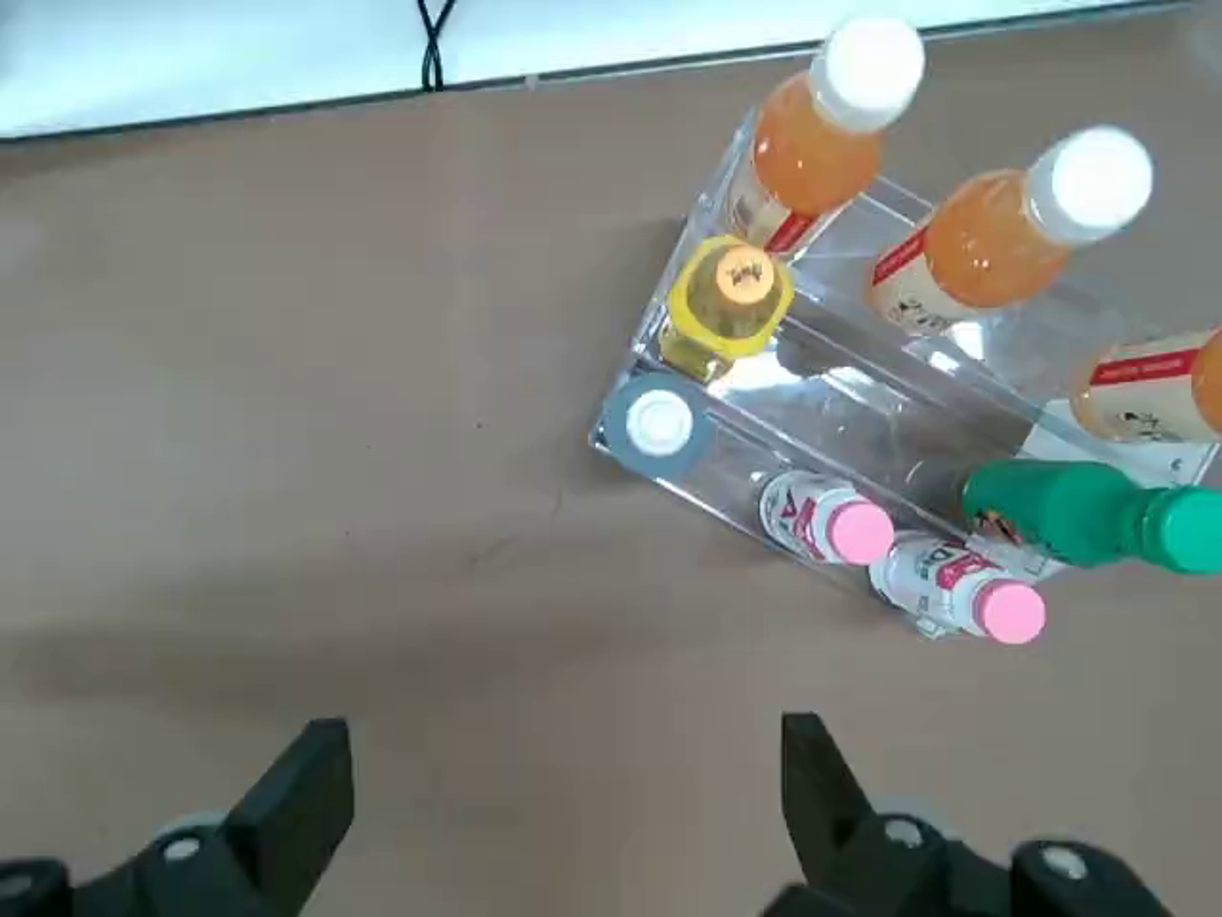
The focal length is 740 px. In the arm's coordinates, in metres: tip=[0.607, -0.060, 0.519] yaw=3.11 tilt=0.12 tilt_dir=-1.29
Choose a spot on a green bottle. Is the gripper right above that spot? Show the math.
Green bottle: at (1079, 511)
Spot straight below the gripper: (627, 520)
Offset right in the image ≈ 0.269 m
Offset up in the image ≈ 0.022 m
Image right, in the arm's axes = (cos(yaw), sin(yaw)) = (cos(3.11), sin(3.11)) = (-1.000, 0.032)
Image up, in the arm's axes = (-sin(yaw), cos(yaw)) = (-0.032, -1.000)
Move = offset right × image right + offset up × image up = 0.269 × (-1.000, 0.032) + 0.022 × (-0.032, -1.000) = (-0.270, -0.013) m
Goal = tip + move = (0.607, -0.060) + (-0.270, -0.013) = (0.337, -0.073) m
Length of the move = √((-0.270)² + (-0.013)²) = 0.270 m
Lined up (within 0.02 m)? 0.270 ≥ 0.02, so no
